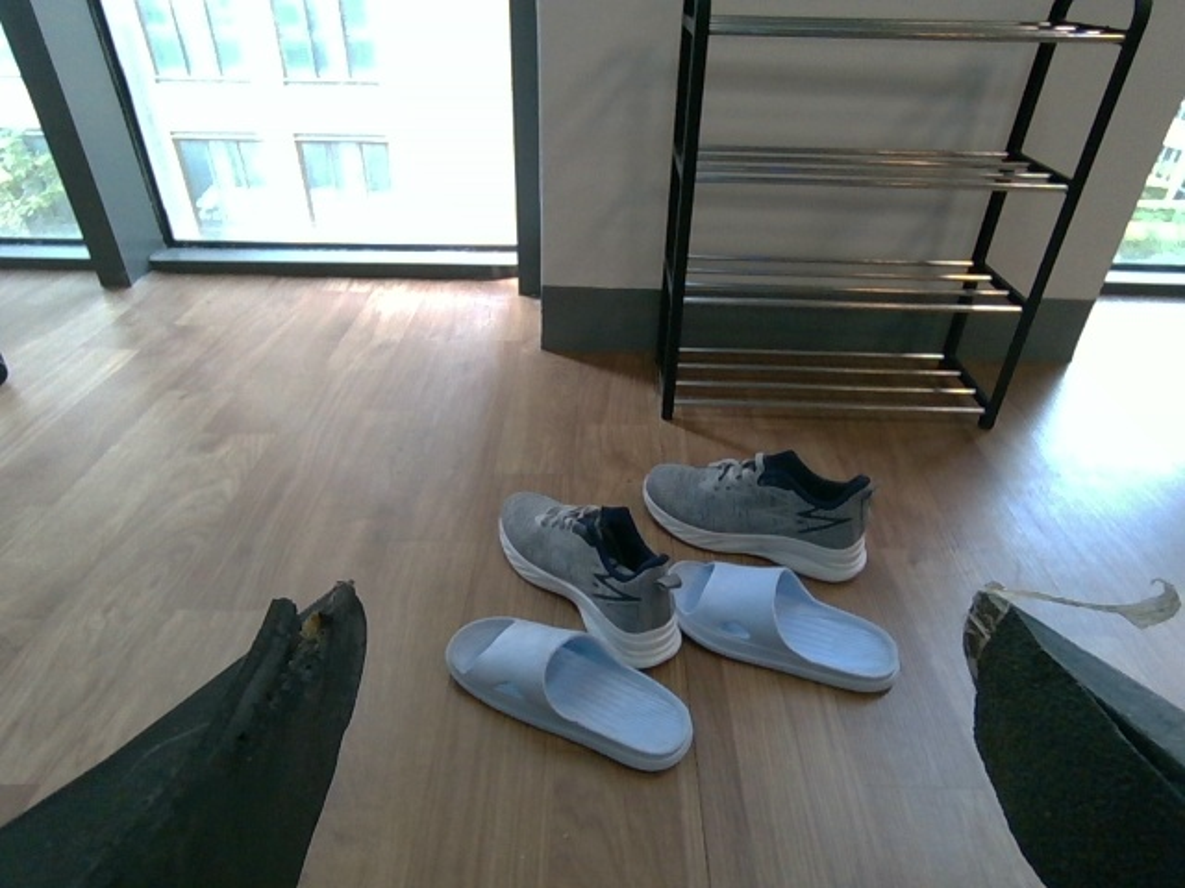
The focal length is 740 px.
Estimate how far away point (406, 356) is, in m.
1.288
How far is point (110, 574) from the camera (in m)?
0.819
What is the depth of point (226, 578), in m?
0.808
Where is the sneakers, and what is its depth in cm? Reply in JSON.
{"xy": [589, 572], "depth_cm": 73.2}
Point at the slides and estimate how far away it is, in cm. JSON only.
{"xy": [569, 690], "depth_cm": 64.7}
